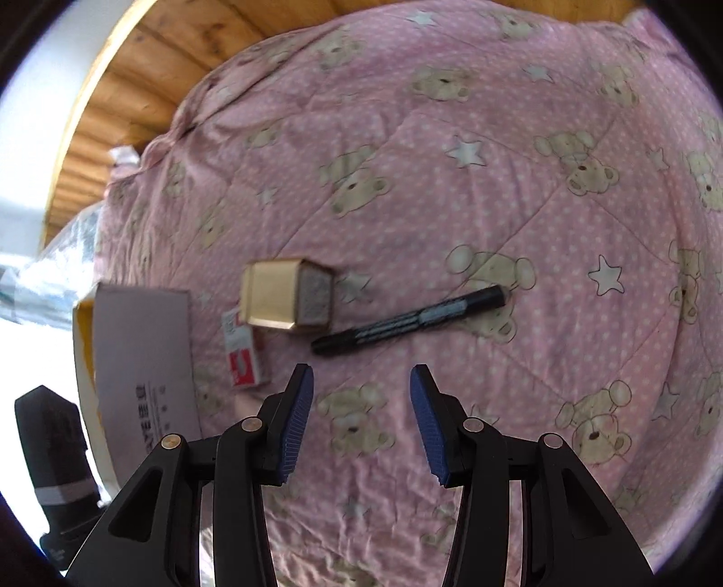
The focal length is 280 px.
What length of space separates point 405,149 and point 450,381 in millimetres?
173

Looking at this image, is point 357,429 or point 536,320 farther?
point 357,429

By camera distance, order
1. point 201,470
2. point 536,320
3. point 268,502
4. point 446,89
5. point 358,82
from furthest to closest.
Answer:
point 268,502
point 358,82
point 446,89
point 536,320
point 201,470

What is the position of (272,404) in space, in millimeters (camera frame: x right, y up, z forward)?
(-31, -38, 92)

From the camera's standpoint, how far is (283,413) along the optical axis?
0.278ft

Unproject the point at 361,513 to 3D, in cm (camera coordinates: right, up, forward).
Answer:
(0.3, -18.1, 18.4)

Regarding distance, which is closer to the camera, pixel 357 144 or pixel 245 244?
pixel 357 144

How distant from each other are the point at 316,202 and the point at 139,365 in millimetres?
238

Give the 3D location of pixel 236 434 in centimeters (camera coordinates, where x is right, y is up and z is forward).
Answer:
(-3.6, -4.0, 7.1)

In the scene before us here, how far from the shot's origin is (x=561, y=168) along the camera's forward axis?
0.14 m

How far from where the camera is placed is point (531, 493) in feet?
0.18

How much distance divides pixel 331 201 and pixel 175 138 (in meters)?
0.33

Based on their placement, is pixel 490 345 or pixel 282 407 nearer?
pixel 282 407

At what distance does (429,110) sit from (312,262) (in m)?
0.15

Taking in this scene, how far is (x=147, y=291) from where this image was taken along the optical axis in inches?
9.13

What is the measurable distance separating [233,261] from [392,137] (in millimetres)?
188

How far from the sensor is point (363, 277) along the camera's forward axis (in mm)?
200

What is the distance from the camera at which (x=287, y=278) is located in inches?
6.79

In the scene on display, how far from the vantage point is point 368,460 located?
0.19m

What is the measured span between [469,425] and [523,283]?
0.12 metres

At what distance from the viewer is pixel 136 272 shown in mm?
357

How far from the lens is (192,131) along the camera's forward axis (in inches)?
12.14

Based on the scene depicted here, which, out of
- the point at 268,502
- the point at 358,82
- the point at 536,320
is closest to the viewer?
the point at 536,320
